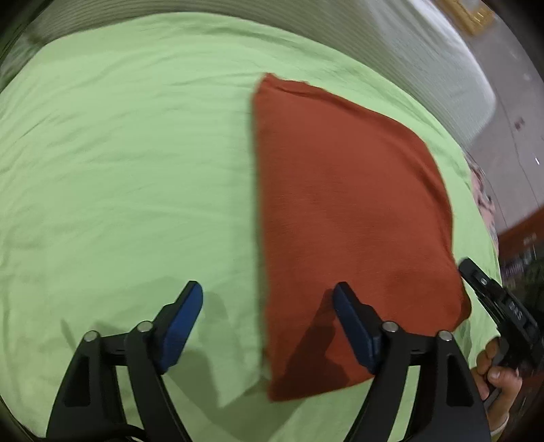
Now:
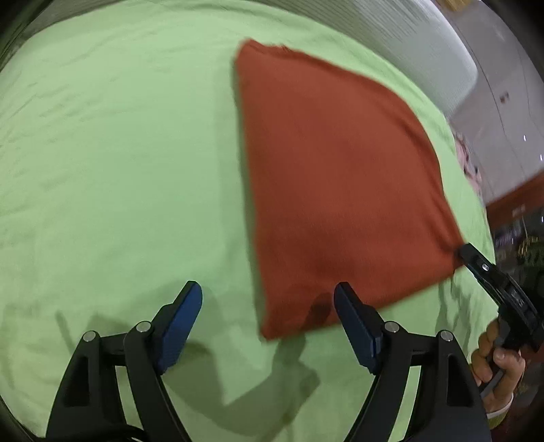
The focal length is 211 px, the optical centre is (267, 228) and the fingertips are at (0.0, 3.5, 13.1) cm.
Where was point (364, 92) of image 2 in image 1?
[382, 133]
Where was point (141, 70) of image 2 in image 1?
[157, 103]
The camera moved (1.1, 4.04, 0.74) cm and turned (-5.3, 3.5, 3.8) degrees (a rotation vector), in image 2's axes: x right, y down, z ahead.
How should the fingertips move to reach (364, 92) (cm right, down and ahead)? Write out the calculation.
In image 1: (382, 133)
Lens distortion: too large to triangulate
Estimated depth ~ 21.8 cm
Right of the camera ~ 13.0 cm
Down from the camera ~ -18.2 cm
Offset = (right, down, depth) - fingertips = (13.0, -18.2, 21.8) - (0.0, 3.5, 13.1) = (13.0, -21.7, 8.7) cm
Would closing now pinch that exact spot? no
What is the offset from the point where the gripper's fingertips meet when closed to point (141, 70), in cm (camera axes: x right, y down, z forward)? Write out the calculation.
In image 1: (157, 103)
Lens distortion: too large to triangulate
Estimated depth ~ 14.7 cm
Right of the camera ~ -13.7 cm
Down from the camera ~ -17.1 cm
Offset = (right, down, depth) - fingertips = (-13.7, -17.1, 14.7) - (0.0, 3.5, 13.1) = (-13.7, -20.6, 1.6) cm
Would closing now pinch that exact spot? no
